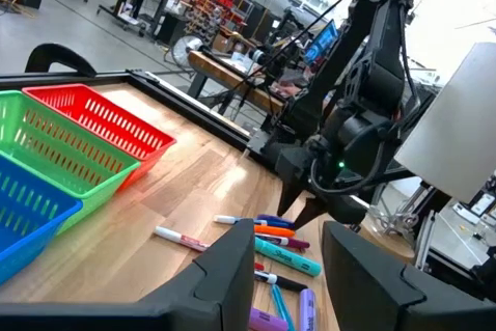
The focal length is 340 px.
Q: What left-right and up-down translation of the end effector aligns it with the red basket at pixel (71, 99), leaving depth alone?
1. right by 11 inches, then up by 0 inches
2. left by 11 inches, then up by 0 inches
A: 2
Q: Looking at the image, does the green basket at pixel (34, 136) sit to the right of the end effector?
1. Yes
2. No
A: 2
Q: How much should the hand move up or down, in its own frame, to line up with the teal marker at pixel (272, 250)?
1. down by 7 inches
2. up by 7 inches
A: 1
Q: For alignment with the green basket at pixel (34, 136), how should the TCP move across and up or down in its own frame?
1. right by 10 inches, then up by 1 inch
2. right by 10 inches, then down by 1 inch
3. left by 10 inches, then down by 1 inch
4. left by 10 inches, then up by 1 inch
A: 3
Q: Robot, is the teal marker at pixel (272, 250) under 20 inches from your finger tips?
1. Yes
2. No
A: 1
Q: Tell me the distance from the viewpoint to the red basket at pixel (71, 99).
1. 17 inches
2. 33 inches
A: 1
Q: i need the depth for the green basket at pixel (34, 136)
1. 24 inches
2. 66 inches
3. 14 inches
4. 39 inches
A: 3
